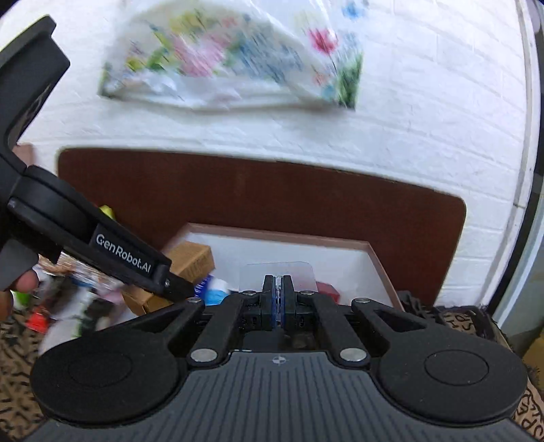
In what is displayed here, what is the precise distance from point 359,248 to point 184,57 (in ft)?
1.384

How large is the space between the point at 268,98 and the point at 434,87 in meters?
0.305

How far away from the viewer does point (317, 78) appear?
311mm

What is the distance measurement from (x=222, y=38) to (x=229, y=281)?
0.395 m

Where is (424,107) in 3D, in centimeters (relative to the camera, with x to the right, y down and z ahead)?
(26.1, -20.1, 36.9)

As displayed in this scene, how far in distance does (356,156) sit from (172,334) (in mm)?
401

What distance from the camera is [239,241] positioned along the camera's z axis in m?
0.405

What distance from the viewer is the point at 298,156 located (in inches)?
16.02

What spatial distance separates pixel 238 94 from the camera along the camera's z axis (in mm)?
352

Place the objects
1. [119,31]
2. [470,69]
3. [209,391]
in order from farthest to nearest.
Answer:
[470,69] → [119,31] → [209,391]

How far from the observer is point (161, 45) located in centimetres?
31.1

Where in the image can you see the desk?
(20,337)

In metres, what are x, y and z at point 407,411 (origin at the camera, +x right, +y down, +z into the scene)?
(0.026, 0.038, 0.035)

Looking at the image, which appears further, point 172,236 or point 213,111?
point 172,236

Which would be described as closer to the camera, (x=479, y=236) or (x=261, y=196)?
(x=261, y=196)

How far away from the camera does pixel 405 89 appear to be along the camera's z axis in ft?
1.186

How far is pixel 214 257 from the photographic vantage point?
16.28 inches

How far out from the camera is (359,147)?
39.8 cm
